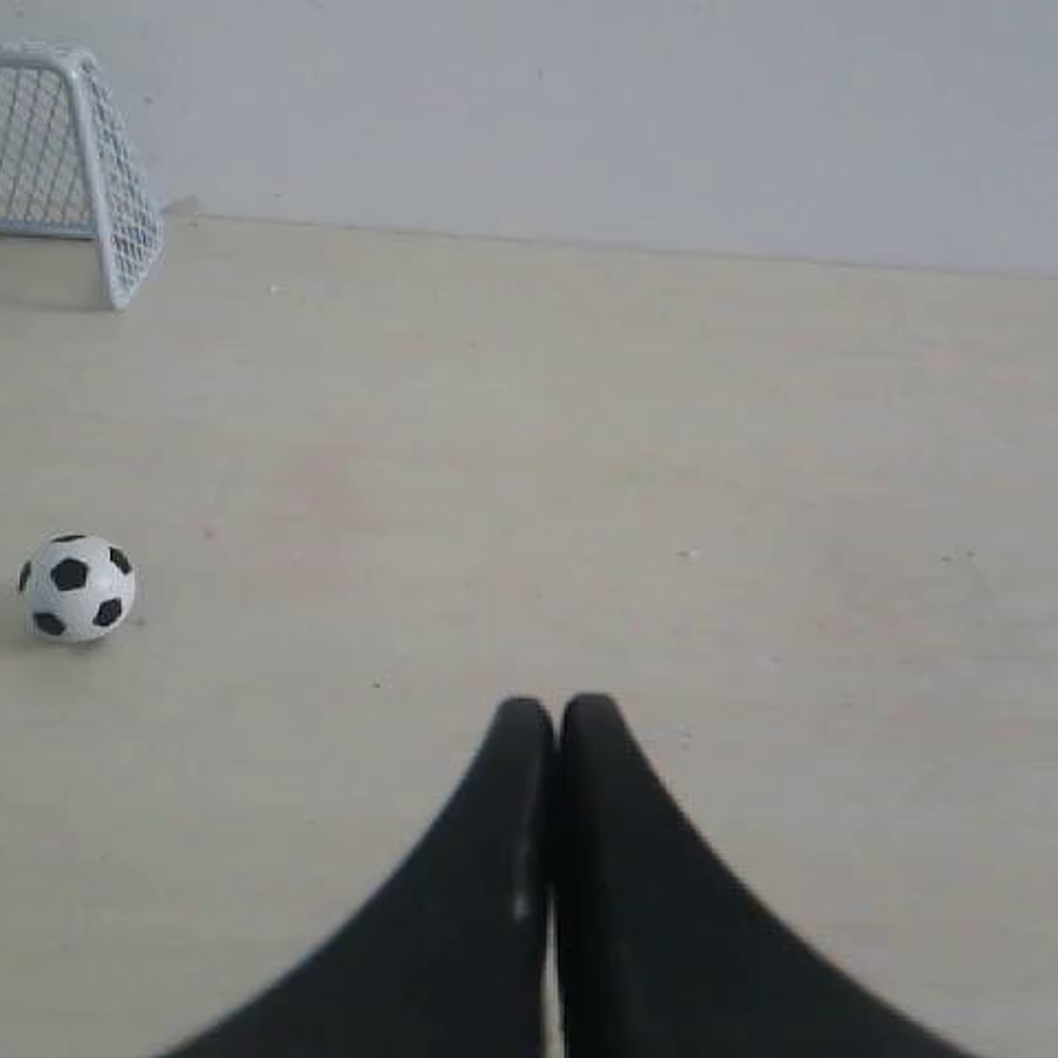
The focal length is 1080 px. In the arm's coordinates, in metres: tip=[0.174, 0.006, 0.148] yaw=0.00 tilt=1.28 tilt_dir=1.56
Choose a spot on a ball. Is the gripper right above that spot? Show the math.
Ball: pixel (78, 587)
Going straight down, the gripper lands: below the image
Offset right in the image ≈ -0.147 m
Offset up in the image ≈ 0.184 m
Image right, in the arm's axes = (cos(yaw), sin(yaw)) = (cos(0.00), sin(0.00)) = (1.000, 0.000)
Image up, in the arm's axes = (-sin(yaw), cos(yaw)) = (0.000, 1.000)
Move = offset right * image right + offset up * image up = -0.147 * (1.000, 0.000) + 0.184 * (0.000, 1.000) = (-0.147, 0.184) m
Goal = tip + move = (0.174, 0.006) + (-0.147, 0.184) = (0.027, 0.190) m
Distance to move = sqrt((-0.147)^2 + 0.184^2) = 0.236 m
Lined up (within 0.02 m)? 0.236 >= 0.02, so no
